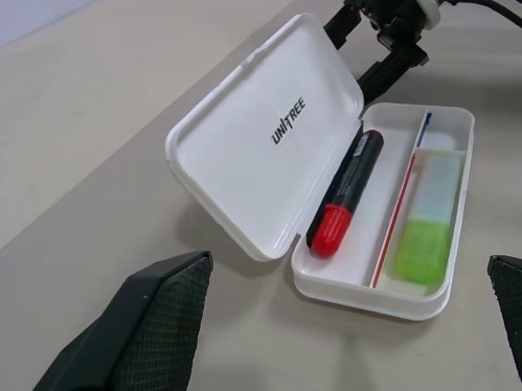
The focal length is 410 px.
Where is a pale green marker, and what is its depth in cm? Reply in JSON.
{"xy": [421, 260], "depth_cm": 22.4}
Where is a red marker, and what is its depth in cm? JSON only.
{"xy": [339, 211], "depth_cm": 25.1}
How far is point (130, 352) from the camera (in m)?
0.062
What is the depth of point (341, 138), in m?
0.299
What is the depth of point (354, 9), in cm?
33.7
